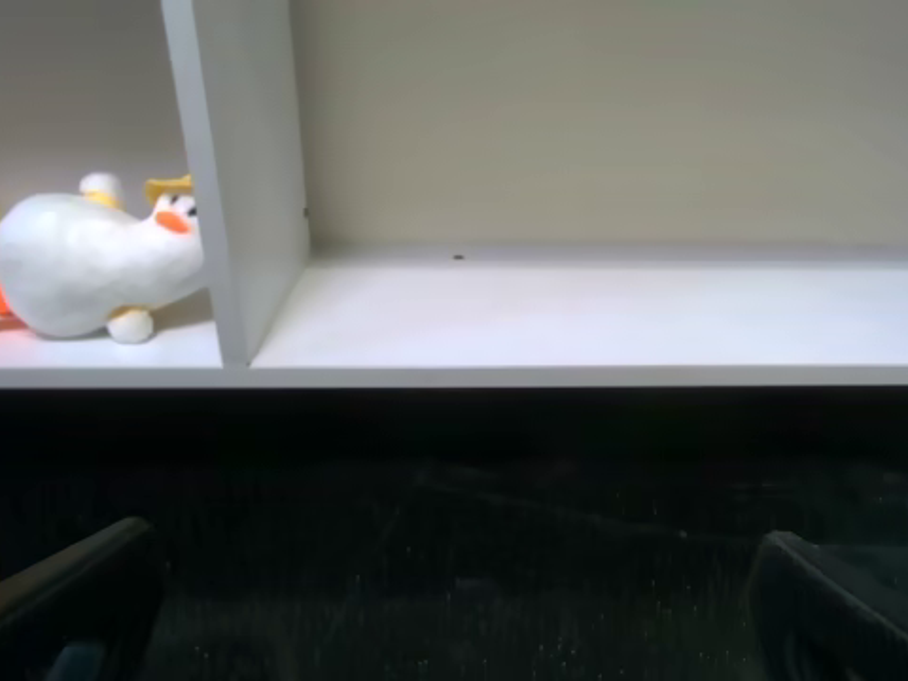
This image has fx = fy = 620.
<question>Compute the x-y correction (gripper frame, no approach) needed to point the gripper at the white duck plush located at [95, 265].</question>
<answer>left 18.8 centimeters; down 3.9 centimeters</answer>
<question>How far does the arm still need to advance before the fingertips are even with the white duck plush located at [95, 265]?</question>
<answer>around 21.9 centimeters</answer>
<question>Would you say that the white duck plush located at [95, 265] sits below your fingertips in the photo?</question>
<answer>no</answer>
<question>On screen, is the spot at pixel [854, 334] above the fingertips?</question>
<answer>yes</answer>
